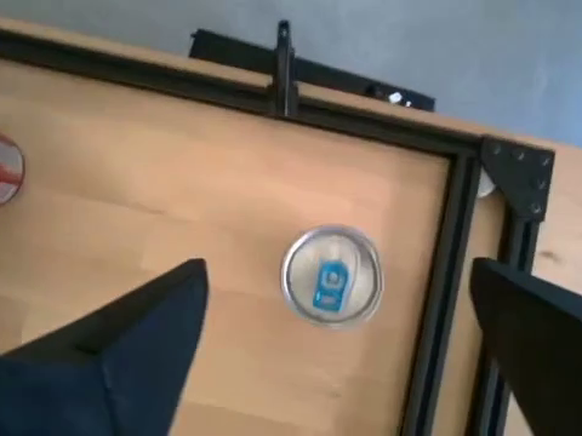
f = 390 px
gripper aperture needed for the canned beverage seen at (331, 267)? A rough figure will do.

8 centimetres

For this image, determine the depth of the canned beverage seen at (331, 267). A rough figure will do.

32 centimetres

